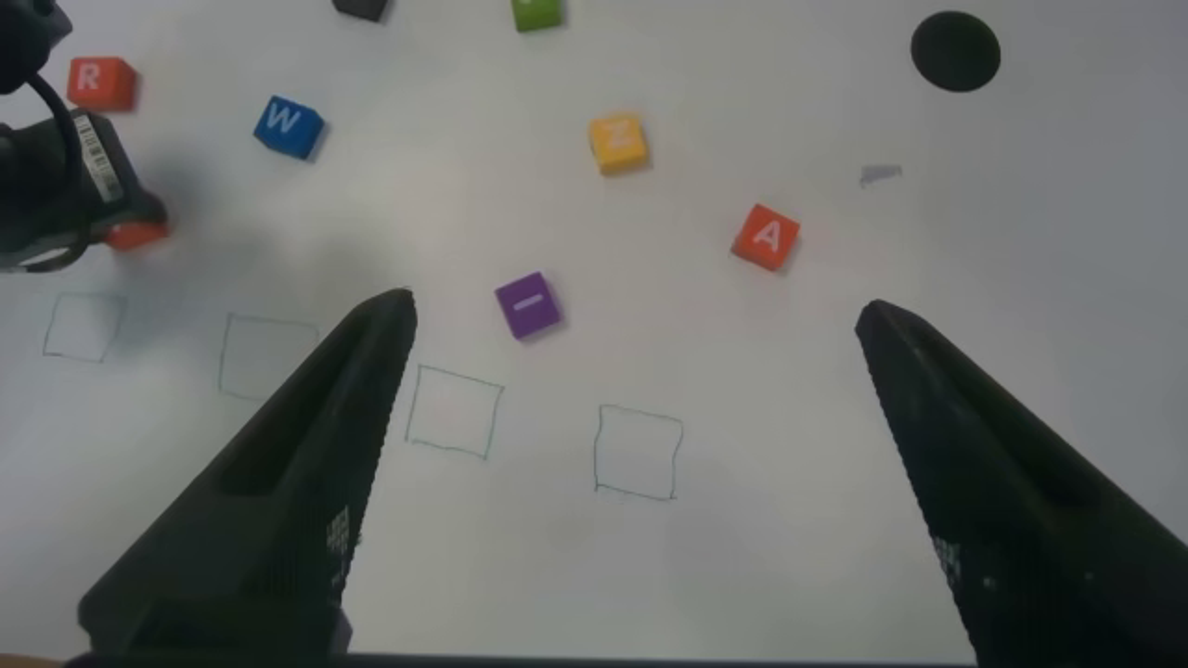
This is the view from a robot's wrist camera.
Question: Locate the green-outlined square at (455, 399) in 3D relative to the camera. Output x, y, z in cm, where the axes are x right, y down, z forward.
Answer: (-8.0, 3.5, 36.0)

